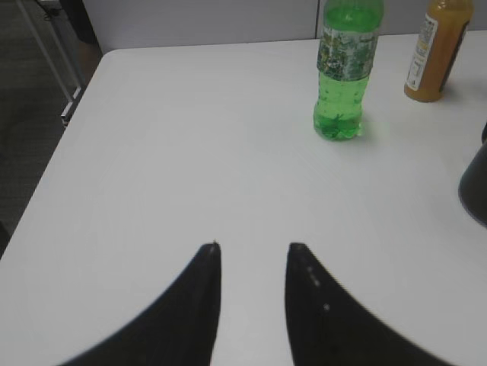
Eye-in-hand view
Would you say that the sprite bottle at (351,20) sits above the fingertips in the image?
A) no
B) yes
B) yes
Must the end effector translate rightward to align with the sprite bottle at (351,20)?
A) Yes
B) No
A) Yes
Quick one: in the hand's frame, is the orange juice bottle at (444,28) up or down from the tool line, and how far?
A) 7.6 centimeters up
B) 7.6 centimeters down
A) 7.6 centimeters up
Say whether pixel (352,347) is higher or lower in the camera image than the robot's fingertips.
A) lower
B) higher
A) lower
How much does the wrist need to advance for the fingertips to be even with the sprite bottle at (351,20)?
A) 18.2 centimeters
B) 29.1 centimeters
B) 29.1 centimeters
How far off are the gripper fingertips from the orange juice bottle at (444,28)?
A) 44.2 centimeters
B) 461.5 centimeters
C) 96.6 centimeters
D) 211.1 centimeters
A) 44.2 centimeters
